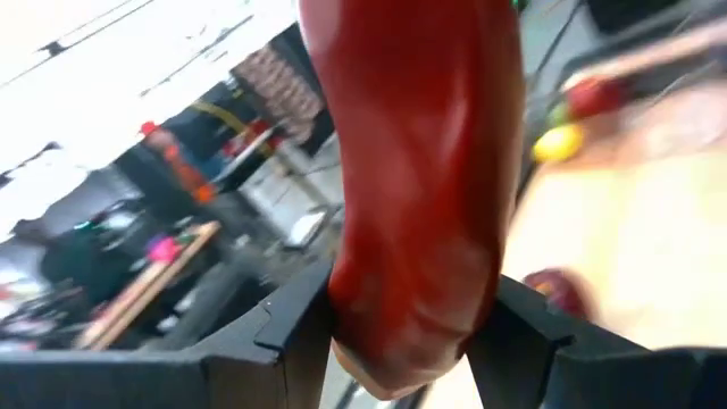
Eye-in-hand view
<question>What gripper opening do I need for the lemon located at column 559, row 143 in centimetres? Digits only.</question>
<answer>5.0</answer>
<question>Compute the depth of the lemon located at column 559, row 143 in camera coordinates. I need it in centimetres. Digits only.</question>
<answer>56.7</answer>
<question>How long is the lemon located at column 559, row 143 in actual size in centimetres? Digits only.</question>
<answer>7.7</answer>
